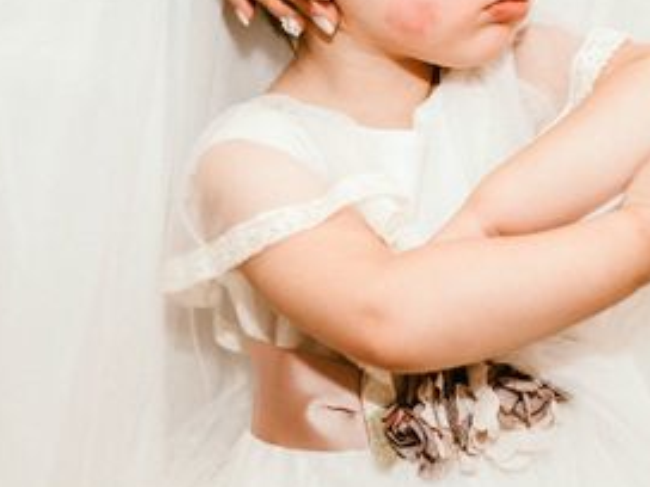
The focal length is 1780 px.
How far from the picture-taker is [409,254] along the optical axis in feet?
3.12

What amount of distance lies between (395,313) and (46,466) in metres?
0.27

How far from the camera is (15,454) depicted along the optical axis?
3.52 ft

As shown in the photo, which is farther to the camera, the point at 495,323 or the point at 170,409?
the point at 170,409

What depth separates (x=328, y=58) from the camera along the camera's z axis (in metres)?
1.06

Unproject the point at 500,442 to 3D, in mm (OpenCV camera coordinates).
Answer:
(96, 109, 1003)

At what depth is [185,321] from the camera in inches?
43.6

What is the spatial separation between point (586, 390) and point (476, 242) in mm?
144

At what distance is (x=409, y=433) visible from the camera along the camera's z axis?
100 centimetres

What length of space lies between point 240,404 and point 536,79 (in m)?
0.27

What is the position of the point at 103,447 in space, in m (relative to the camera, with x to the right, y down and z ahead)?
(-0.13, 0.12, 1.08)

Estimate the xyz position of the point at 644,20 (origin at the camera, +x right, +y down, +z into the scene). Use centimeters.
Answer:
(19, -13, 107)

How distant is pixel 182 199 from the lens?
105 cm

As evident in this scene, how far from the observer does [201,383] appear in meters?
1.13

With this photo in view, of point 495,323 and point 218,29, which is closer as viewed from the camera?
point 495,323

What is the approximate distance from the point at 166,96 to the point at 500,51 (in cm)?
20

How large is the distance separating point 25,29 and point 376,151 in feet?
0.74

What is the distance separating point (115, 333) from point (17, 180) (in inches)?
4.3

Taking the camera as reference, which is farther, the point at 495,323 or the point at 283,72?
the point at 283,72

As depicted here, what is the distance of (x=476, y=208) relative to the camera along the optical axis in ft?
3.19

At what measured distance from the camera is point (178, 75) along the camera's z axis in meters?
1.08
